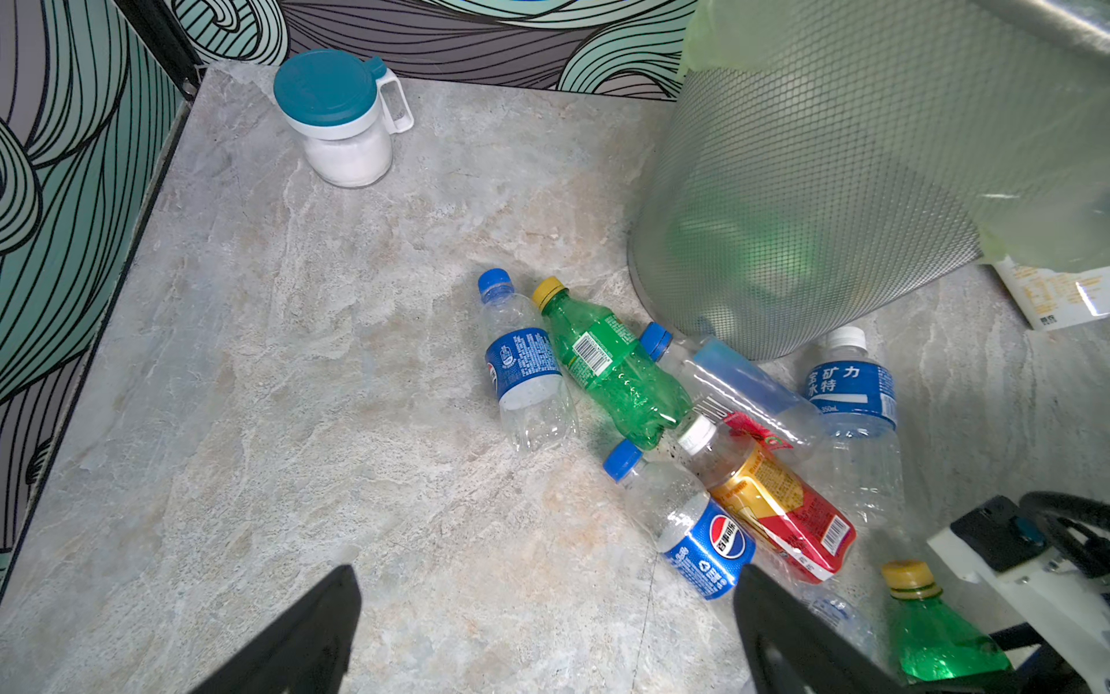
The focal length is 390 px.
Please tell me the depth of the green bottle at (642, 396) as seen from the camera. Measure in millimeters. 306 mm.
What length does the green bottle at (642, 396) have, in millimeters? 156 mm.
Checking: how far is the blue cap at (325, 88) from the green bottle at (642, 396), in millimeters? 369 mm.
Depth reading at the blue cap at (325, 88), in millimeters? 342 mm.
